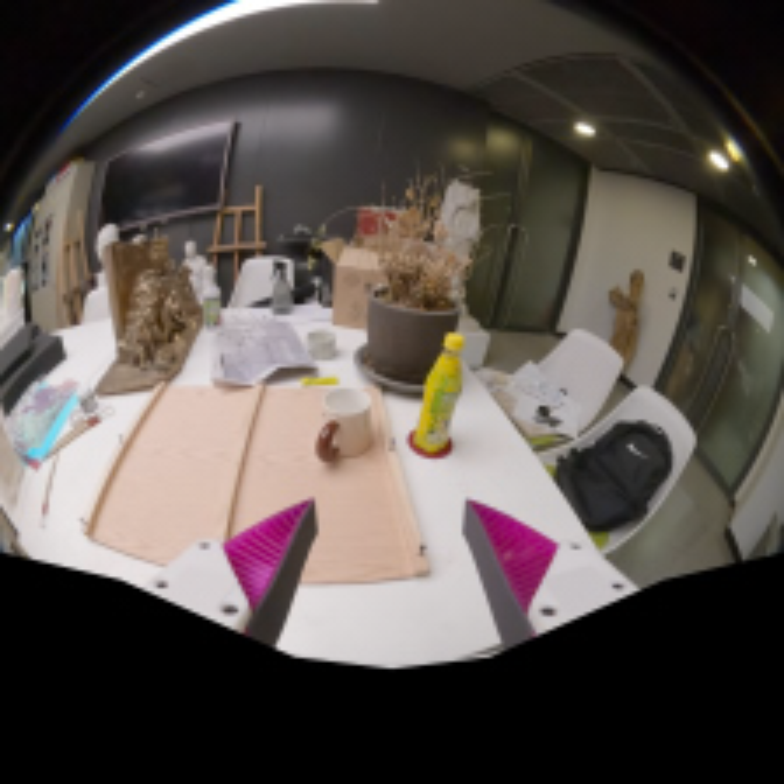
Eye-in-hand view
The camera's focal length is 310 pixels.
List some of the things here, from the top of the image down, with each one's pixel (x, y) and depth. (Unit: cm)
wooden easel: [215, 250], 207.8 cm
white chair: [257, 274], 175.3 cm
cardboard box: [358, 274], 95.0 cm
potted dried plant: [418, 302], 68.7 cm
brown relief sculpture: [624, 337], 257.5 cm
paper sheet: [250, 344], 84.1 cm
white chair: [582, 362], 127.6 cm
yellow bottle: [442, 390], 49.6 cm
white mug: [348, 411], 56.8 cm
beige cloth mat: [201, 463], 45.6 cm
black backpack: [607, 484], 76.5 cm

